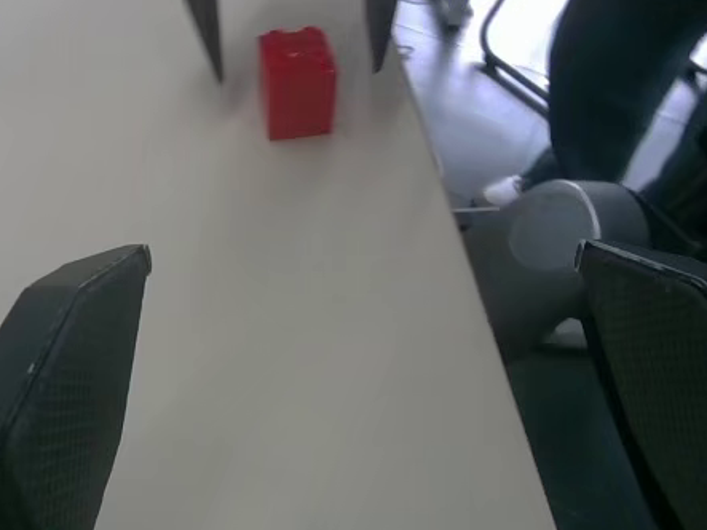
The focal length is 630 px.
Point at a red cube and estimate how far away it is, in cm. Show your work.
Location: (297, 63)
Edges: (294, 32), (304, 137)
Size in the image = √((304 - 294)² + (137 - 32)²) = 105 px
Actual size ≈ 4.8 cm
Distance = focal length · actual size / size in the image = 630 · 4.8 / 105 = 28.8 cm
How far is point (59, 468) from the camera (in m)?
0.07
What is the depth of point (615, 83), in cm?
83.7
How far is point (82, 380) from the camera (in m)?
0.07
